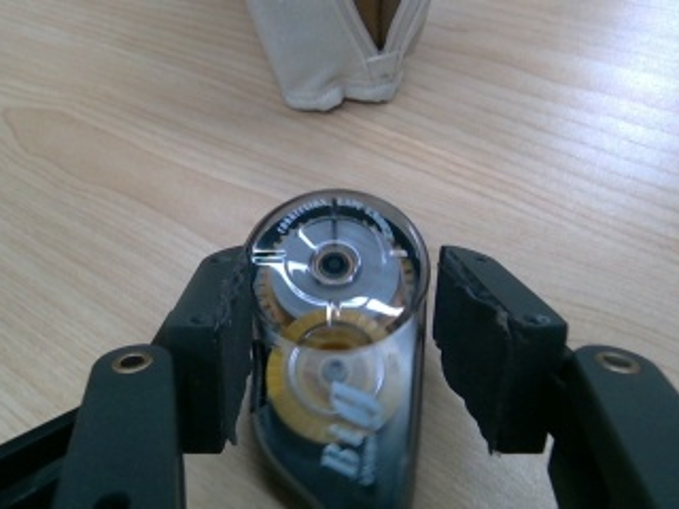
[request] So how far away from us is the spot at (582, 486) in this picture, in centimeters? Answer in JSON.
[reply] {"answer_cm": 6.5}
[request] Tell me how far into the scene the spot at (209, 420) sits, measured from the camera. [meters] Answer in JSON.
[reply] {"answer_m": 0.071}
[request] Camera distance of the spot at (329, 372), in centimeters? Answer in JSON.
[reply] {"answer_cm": 8.5}
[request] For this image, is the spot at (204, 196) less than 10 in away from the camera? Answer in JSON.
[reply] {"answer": true}
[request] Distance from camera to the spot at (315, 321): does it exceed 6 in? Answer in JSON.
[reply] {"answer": false}
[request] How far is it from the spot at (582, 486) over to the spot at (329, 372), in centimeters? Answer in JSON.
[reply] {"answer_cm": 4.2}
